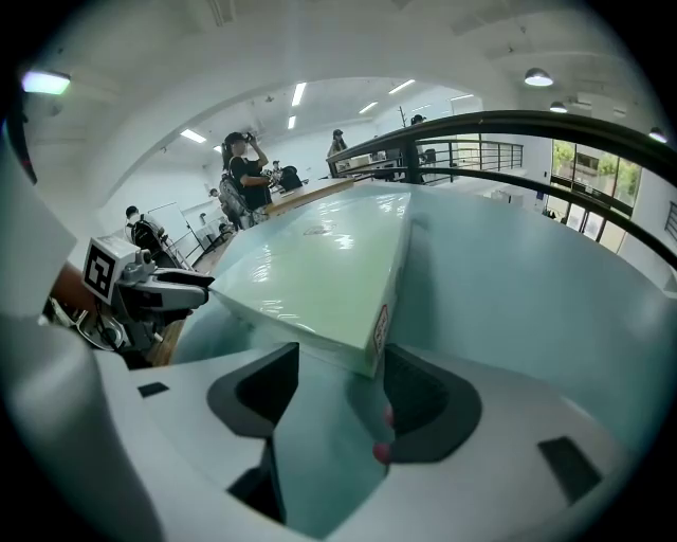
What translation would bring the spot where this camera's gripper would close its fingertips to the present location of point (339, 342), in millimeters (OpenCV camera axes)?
(7, -8, -17)

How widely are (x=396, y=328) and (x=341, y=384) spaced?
74 mm

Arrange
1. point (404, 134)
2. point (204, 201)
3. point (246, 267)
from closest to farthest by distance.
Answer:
point (246, 267), point (404, 134), point (204, 201)

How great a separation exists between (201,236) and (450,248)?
17.708 feet

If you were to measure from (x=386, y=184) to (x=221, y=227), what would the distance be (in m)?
5.53

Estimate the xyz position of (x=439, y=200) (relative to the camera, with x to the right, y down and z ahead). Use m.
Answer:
(0.286, -0.187, 0.386)

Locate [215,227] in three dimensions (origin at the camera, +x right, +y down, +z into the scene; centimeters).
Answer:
(-375.1, -120.4, 405.1)

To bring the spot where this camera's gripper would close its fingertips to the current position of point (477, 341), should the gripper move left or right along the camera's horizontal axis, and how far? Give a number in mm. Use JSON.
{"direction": "right", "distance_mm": 131}

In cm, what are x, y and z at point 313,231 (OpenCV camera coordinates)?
(-3.3, -4.6, 20.4)

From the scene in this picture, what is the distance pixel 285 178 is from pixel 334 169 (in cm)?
77.8

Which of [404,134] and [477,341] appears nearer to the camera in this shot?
[477,341]

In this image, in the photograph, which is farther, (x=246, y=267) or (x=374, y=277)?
(x=246, y=267)

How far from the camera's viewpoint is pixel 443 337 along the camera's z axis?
0.402ft

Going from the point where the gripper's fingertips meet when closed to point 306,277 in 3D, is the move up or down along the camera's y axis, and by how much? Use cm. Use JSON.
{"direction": "up", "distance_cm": 4.4}

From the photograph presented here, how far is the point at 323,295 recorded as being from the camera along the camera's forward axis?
0.11 m

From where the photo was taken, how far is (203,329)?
0.737 feet

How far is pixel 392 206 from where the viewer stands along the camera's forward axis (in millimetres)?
201

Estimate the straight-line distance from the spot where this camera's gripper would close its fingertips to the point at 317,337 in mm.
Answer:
13

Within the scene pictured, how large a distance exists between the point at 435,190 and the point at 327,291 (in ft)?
1.90

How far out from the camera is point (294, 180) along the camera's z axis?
2.10 meters

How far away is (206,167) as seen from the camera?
478.0 centimetres

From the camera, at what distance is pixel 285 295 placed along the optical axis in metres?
0.12

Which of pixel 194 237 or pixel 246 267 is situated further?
pixel 194 237

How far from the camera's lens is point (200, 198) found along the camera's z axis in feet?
14.21

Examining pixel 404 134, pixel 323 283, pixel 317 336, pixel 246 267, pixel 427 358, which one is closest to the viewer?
pixel 427 358

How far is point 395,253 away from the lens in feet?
0.42

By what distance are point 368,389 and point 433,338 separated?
73 mm
